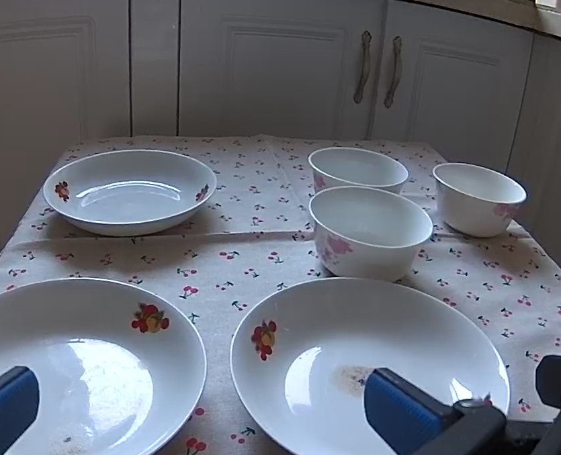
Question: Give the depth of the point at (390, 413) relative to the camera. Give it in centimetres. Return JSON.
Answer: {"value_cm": 11.9}

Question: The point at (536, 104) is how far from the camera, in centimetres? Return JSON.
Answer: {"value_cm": 99.1}

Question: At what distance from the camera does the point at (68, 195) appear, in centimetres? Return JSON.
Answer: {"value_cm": 50.5}

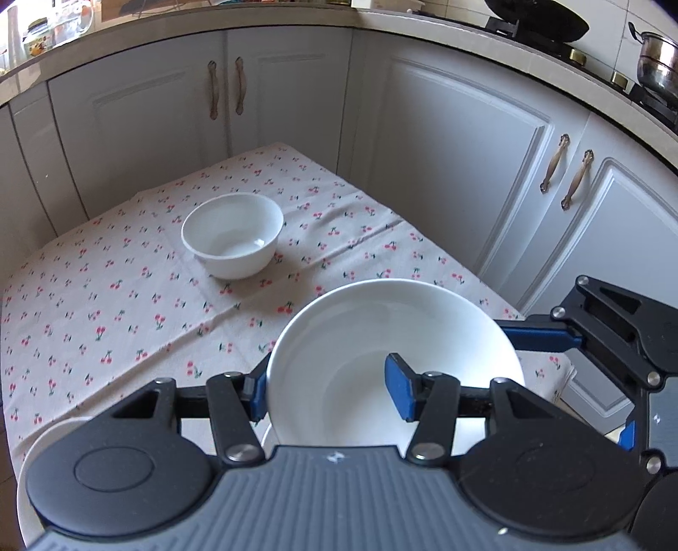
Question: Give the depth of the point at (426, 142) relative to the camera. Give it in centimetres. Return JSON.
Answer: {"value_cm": 72.3}

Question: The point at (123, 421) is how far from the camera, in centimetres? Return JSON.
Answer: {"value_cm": 6.1}

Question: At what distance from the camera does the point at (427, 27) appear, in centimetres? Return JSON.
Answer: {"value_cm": 48.6}

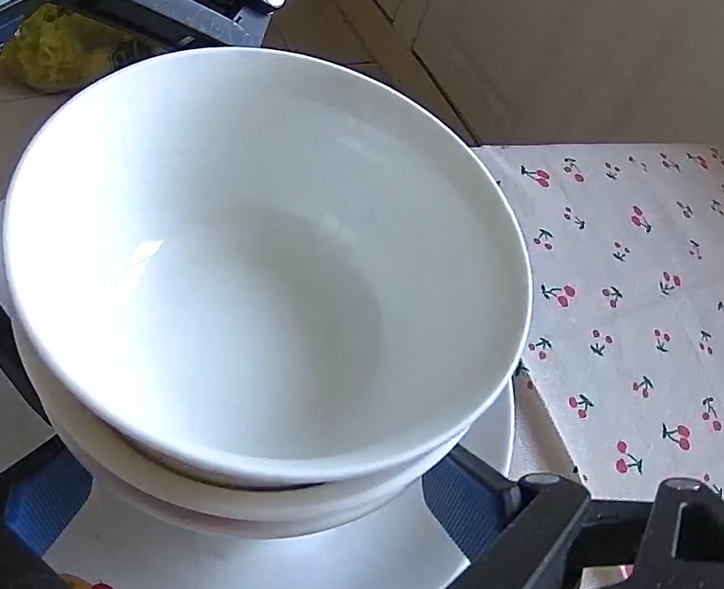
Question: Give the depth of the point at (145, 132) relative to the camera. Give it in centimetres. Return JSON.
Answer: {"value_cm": 13.5}

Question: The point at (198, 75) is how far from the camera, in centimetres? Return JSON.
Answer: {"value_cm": 13.8}

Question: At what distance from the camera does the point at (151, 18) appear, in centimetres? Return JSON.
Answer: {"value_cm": 15.5}

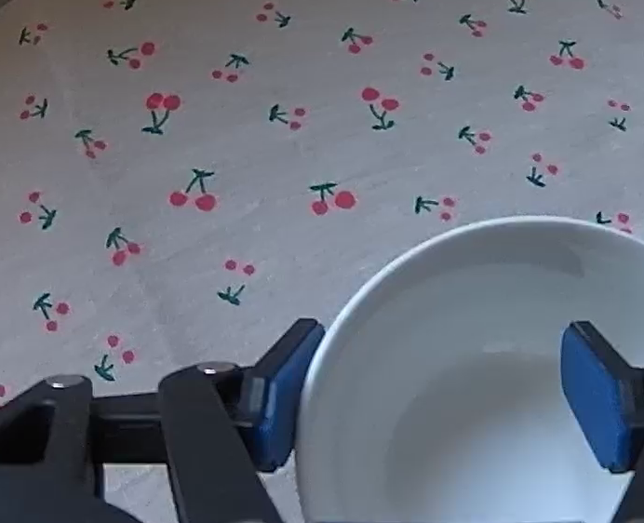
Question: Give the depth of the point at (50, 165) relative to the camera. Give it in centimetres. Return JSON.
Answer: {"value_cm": 21.3}

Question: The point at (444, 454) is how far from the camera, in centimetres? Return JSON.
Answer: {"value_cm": 15.1}

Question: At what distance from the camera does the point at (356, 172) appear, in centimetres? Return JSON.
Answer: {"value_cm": 22.0}

